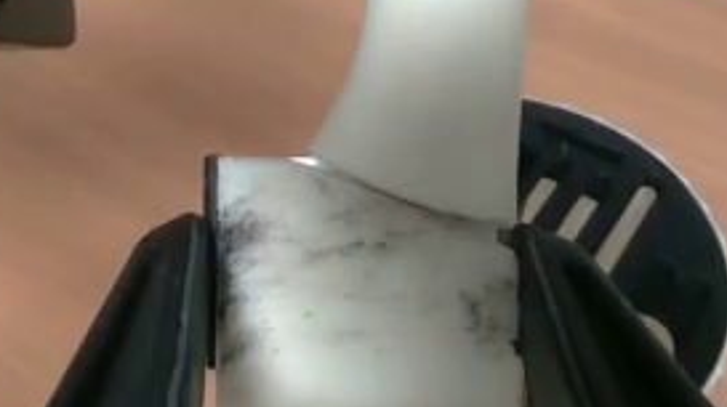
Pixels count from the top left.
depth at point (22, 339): 45.4 centimeters
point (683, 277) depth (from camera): 33.1 centimeters
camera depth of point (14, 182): 53.2 centimeters
